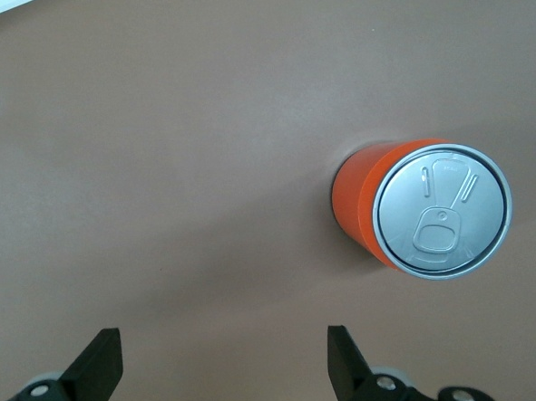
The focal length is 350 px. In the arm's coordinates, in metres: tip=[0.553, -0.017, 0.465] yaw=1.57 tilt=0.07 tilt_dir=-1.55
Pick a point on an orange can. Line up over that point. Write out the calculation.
Orange can: pixel (425, 203)
Going straight down, the gripper lands at: (257, 206)
Gap right in the picture ≈ 0.207 m
Gap up in the picture ≈ 0.028 m
Picture right, in the arm's axes = (cos(yaw), sin(yaw)) = (cos(1.57), sin(1.57)) = (0.001, 1.000)
Picture up, in the arm's axes = (-sin(yaw), cos(yaw)) = (-1.000, 0.001)
Move = gap right × picture right + gap up × picture up = 0.207 × (0.001, 1.000) + 0.028 × (-1.000, 0.001) = (-0.028, 0.207) m
Target = tip + move = (0.553, -0.017) + (-0.028, 0.207) = (0.525, 0.190) m
Distance to move = √((-0.028)² + 0.207²) = 0.209 m
Lined up before the move (within 0.02 m)? 0.209 ≥ 0.02, so no
